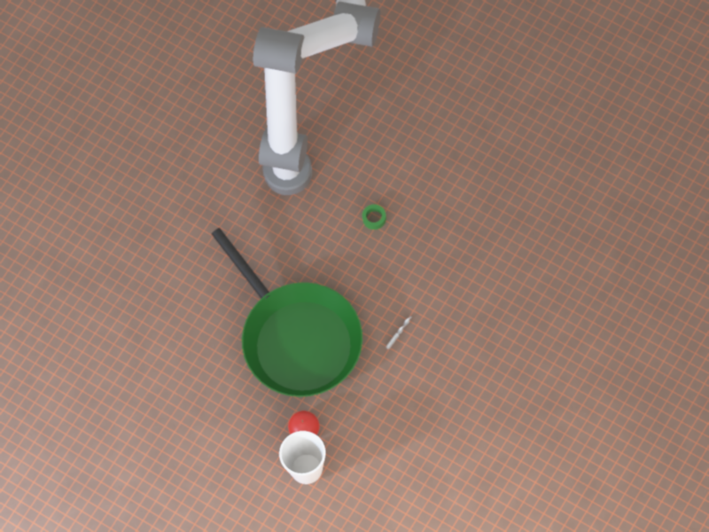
The pan near (297, 333) is at a depth of 5.2 meters.
The cup near (303, 457) is at a depth of 5.1 meters.
The spot at (325, 365) is at a depth of 5.2 meters.
The spot at (233, 427) is at a depth of 5.1 meters.
The spot at (149, 510) is at a depth of 5.1 meters.
The spot at (317, 361) is at a depth of 5.2 meters.
